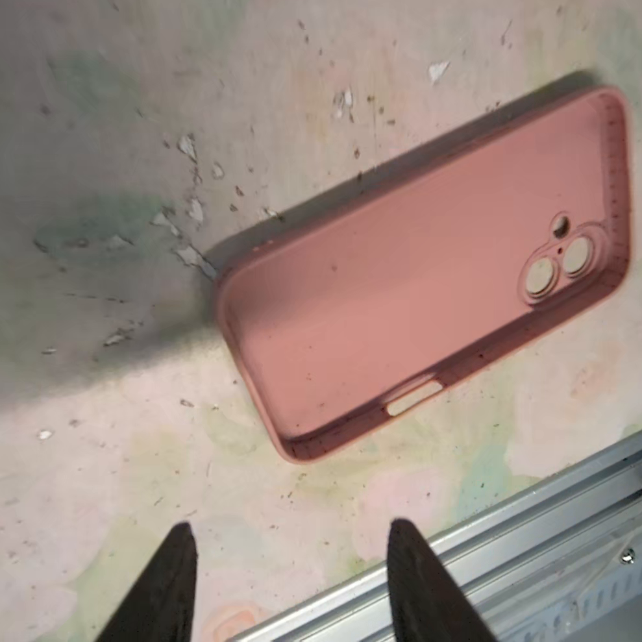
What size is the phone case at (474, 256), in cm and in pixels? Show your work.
True size ≈ 15.5 cm
Edges: (242, 375), (628, 179)
Size in the image = sqrt((628 - 242)^2 + (375 - 179)^2) = 433 px
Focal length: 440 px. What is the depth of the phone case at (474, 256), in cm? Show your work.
Depth = focal length * true size / size in the image = 440 * 15.5 / 433 = 15.8 cm
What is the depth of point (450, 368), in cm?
16.6
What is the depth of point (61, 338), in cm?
12.3
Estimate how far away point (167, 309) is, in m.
0.129
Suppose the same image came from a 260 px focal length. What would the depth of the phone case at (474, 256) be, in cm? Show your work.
Depth = focal length * true size / size in the image = 260 * 15.5 / 433 = 9.3 cm
